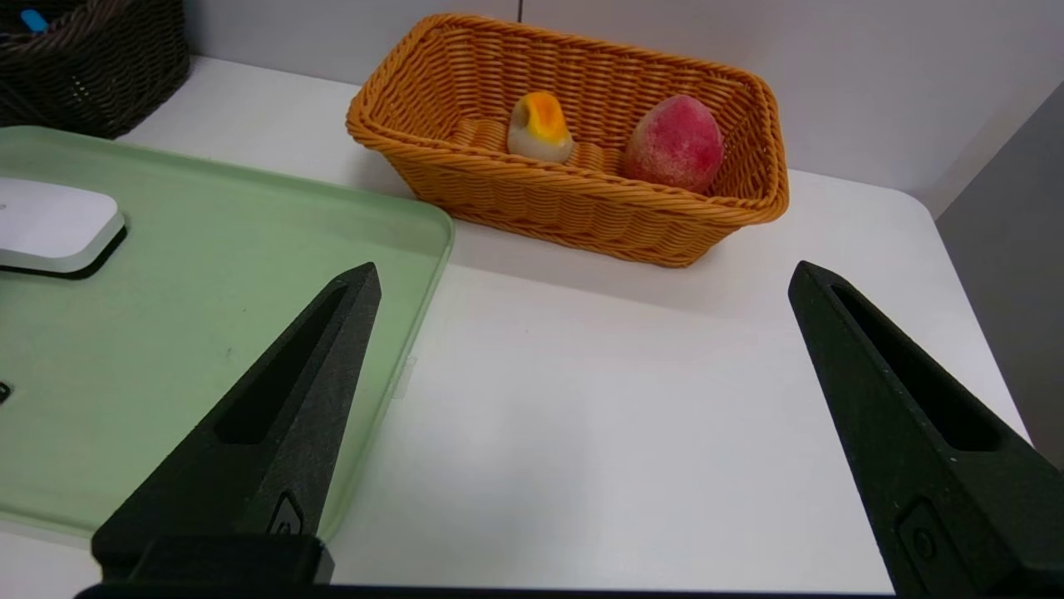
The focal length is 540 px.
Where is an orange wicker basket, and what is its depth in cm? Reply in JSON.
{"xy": [467, 63], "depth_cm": 47.3}
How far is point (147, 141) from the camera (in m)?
0.448
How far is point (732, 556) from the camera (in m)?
0.281
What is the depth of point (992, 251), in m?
0.588
